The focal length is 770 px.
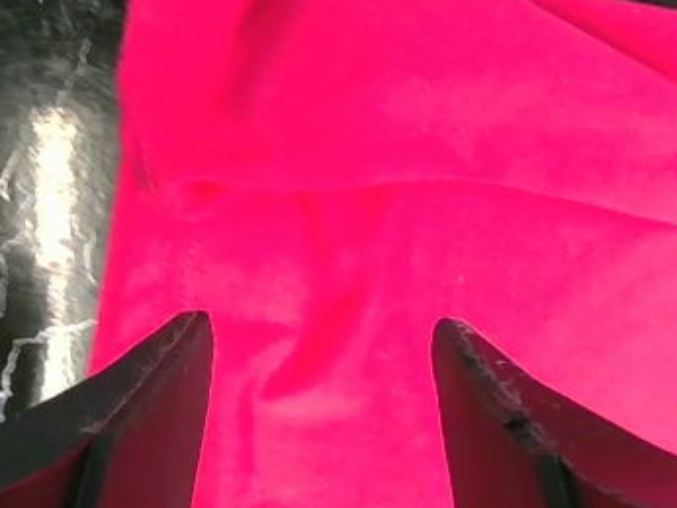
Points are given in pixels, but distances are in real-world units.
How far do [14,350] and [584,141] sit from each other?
187mm

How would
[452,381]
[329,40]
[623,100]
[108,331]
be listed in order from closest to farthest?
[452,381]
[329,40]
[623,100]
[108,331]

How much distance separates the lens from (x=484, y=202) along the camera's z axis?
0.795ft

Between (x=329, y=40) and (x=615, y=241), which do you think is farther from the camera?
(x=615, y=241)

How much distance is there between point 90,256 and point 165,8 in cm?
8.2

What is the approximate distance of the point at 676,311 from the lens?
263 mm

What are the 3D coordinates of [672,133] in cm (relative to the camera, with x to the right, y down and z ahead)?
(9.9, -3.6, 22.5)

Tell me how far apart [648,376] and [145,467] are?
0.22 m

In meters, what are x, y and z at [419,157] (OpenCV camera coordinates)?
(0.023, -0.028, 0.218)

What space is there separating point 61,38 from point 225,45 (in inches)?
2.07

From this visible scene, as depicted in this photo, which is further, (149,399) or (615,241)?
(615,241)

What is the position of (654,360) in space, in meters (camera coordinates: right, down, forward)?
(0.111, 0.037, 0.268)

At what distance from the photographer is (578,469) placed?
7.7 centimetres

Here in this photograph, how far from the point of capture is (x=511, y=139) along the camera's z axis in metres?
0.22

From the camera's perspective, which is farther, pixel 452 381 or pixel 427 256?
pixel 427 256

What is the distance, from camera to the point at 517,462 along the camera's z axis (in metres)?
0.09

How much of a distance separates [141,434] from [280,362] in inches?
5.98

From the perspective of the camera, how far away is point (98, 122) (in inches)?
8.72

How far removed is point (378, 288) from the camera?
0.25 m

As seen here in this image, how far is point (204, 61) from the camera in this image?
196 mm

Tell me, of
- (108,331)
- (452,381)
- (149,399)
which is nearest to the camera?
(149,399)

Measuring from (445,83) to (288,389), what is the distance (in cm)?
11.3

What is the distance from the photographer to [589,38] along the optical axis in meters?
0.21
